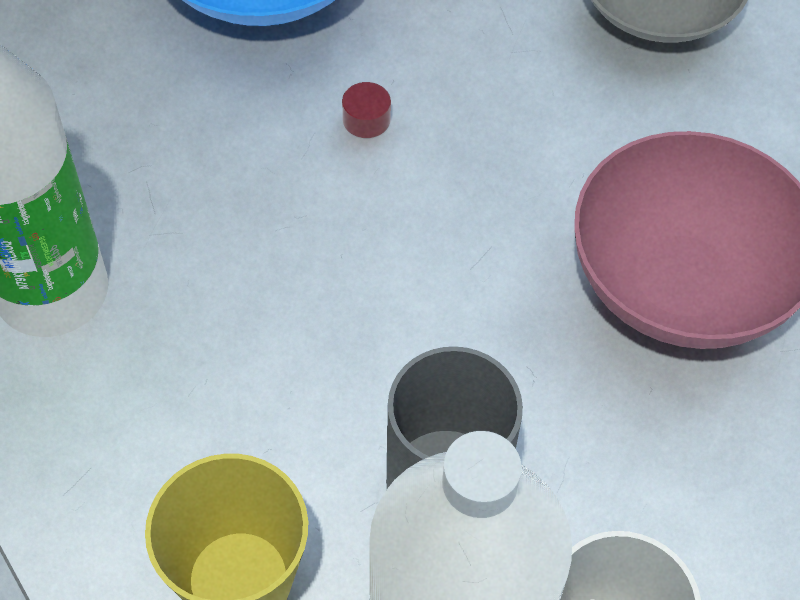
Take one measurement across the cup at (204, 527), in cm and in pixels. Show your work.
Real size ≈ 8.8 cm
Edges: (146, 527), (307, 527)
Size in pixels = 307 - 146 = 161 px
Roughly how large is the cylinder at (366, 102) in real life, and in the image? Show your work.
Real size ≈ 4.0 cm
Edges: (366, 82), (366, 137)
Size in pixels = 137 - 82 = 55 px
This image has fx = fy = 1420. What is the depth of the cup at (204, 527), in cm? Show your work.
Depth = focal length · real size / size in pixels = 1420 · 8.8 / 161 = 77.6 cm
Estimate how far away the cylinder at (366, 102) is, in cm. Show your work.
Depth = focal length · real size / size in pixels = 1420 · 4.0 / 55 = 103.3 cm
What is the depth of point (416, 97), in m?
1.04
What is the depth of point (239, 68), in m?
1.05
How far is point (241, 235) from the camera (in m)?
0.98
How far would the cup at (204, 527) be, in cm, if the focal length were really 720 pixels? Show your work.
Depth = focal length · real size / size in pixels = 720 · 8.8 / 161 = 39.4 cm
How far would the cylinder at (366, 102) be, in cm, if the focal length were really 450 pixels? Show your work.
Depth = focal length · real size / size in pixels = 450 · 4.0 / 55 = 32.7 cm
